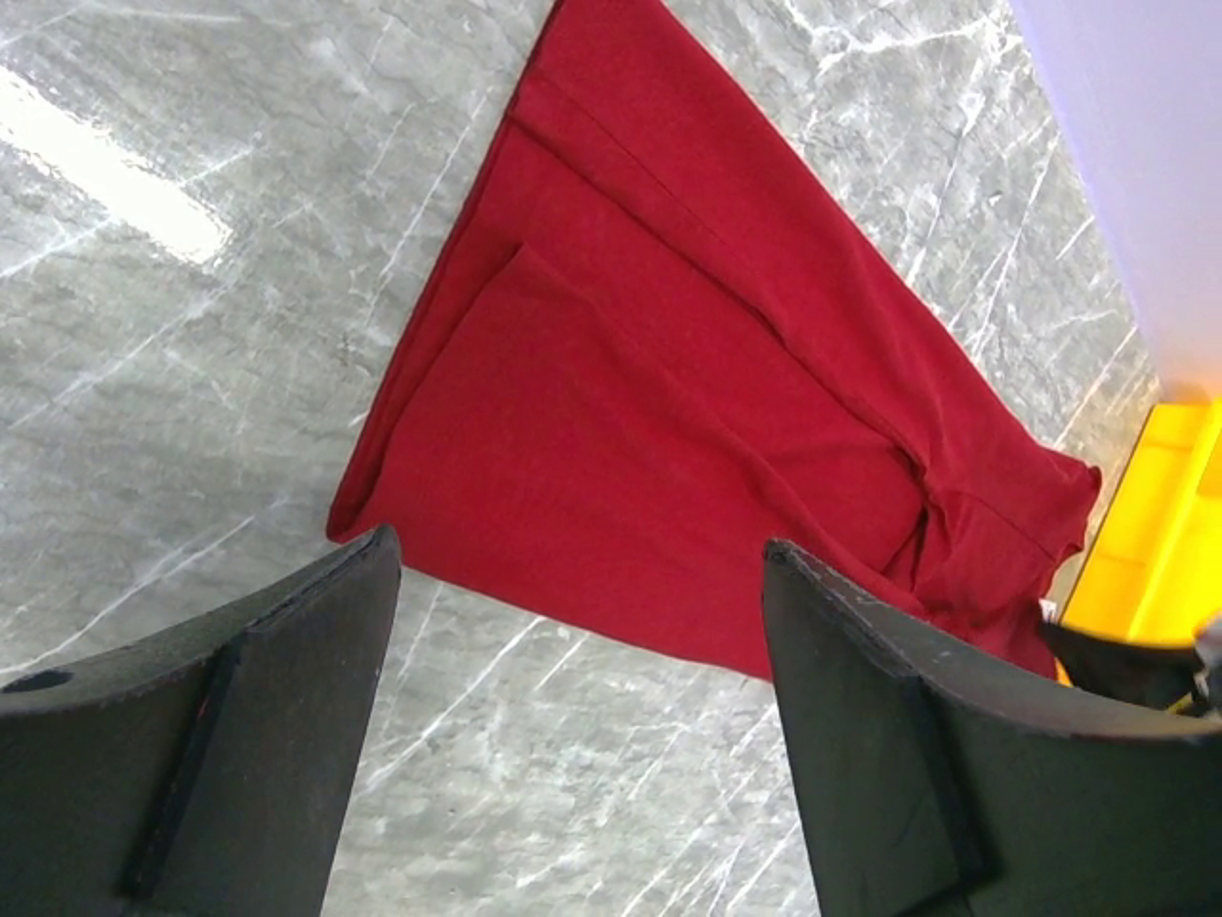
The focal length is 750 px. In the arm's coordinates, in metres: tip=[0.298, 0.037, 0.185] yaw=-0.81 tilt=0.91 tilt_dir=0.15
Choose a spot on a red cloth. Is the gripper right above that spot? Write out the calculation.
Red cloth: pixel (663, 367)
Spot straight below the gripper: (329, 442)
Error right in the image ≈ 0.157 m
Error up in the image ≈ 0.026 m
Image right, in the arm's axes = (cos(yaw), sin(yaw)) = (cos(-0.81), sin(-0.81)) = (0.689, -0.724)
Image up, in the arm's axes = (-sin(yaw), cos(yaw)) = (0.724, 0.689)
Move = error right · image right + error up · image up = 0.157 · (0.689, -0.724) + 0.026 · (0.724, 0.689) = (0.127, -0.096) m
Target = tip + move = (0.298, 0.037) + (0.127, -0.096) = (0.425, -0.059) m
Length of the move = √(0.127² + (-0.096)²) = 0.159 m
Lined up (within 0.02 m)? 0.159 ≥ 0.02, so no
